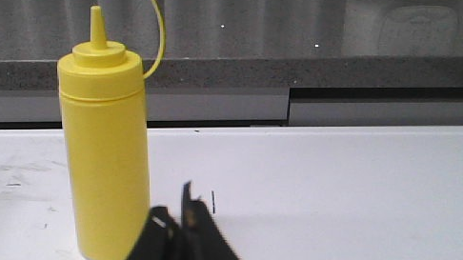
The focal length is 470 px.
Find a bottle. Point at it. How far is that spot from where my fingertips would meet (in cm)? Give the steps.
Where the fingertips would meet: at (182, 240), depth ≈ 11.7 cm
Bottle: at (104, 166), depth ≈ 34.0 cm
Ahead = object depth − fingertip depth = 34.0 − 11.7 = 22.3 cm
Right of the fingertips ≈ -5.1 cm
Down from the fingertips ≈ 0.7 cm
Distance = √(ahead² + right² + down²) = √(22.3² + (-5.1)² + 0.7²) = 22.9 cm
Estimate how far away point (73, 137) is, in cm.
33.5
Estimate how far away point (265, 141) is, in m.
0.57
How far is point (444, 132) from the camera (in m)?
0.57
